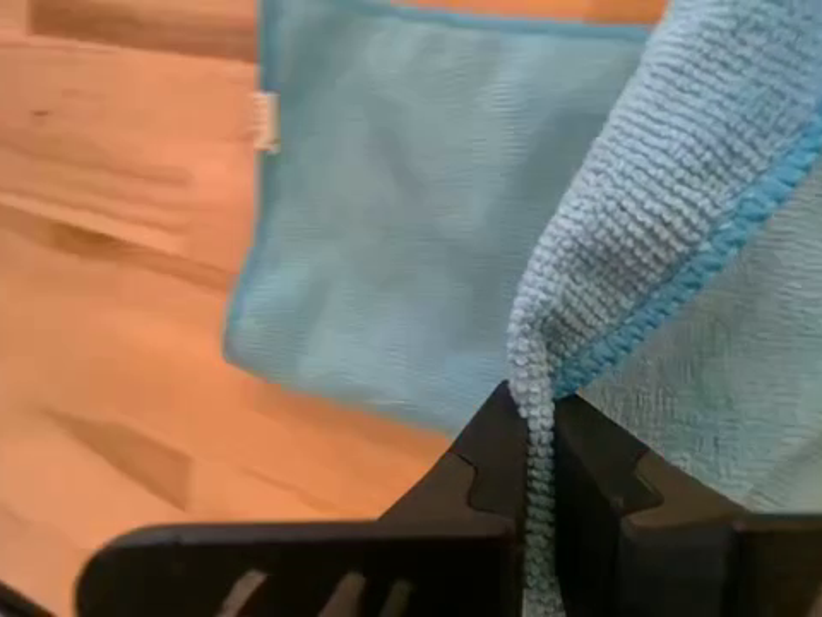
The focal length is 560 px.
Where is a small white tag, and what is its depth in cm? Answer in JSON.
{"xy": [264, 131], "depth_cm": 22.8}
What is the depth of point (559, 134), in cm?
18.5
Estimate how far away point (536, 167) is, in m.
0.189
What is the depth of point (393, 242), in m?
0.213
